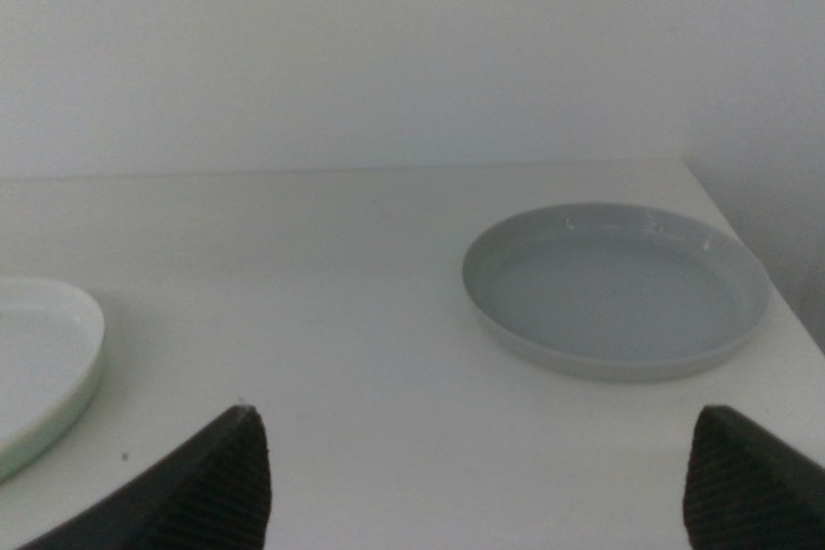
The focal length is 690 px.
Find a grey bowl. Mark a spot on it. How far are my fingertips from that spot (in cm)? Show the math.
Where the fingertips would meet: pixel (480, 457), depth ~ 11.9 cm
Grey bowl: pixel (611, 287), depth ~ 44.1 cm
Ahead = object depth - fingertip depth = 44.1 - 11.9 = 32.2 cm
Right of the fingertips ~ 10.2 cm
Down from the fingertips ~ -2.2 cm
Total distance = sqrt(ahead**2 + right**2 + down**2) = sqrt(32.2**2 + 10.2**2 + (-2.2)**2) = 33.8 cm
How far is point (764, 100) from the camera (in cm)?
59.5
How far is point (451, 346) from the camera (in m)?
0.403
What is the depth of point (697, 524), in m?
0.115
